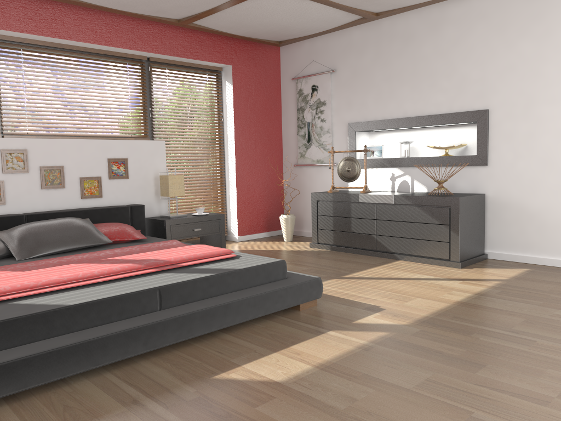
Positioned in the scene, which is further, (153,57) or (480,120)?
(153,57)

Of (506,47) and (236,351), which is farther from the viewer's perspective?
(506,47)

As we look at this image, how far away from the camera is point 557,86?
4.00 metres

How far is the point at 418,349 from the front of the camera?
238 centimetres

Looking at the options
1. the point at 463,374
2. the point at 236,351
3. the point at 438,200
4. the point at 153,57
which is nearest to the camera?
the point at 463,374

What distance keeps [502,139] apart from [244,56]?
3105mm

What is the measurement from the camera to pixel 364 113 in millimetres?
5396

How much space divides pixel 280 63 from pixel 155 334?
4.71 m

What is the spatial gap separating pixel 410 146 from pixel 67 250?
3553 millimetres

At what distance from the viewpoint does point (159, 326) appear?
234cm

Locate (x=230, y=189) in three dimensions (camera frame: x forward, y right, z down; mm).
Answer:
(5955, -614, -252)

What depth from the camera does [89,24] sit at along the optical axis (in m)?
4.56

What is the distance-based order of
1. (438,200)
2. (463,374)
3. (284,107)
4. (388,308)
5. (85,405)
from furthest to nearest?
(284,107) → (438,200) → (388,308) → (463,374) → (85,405)

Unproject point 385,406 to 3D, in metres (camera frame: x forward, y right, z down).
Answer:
(1.83, 0.40, 0.74)

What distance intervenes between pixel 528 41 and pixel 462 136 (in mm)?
1052

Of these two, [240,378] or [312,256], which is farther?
[312,256]

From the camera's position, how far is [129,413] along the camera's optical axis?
1833 mm

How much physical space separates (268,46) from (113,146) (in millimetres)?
2518

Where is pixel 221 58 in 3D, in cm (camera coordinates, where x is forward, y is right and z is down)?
(563, -68, -175)

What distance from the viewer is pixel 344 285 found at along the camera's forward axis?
365 cm

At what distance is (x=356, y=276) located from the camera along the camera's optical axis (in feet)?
12.9

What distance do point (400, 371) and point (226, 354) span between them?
82cm

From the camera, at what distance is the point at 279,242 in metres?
5.78
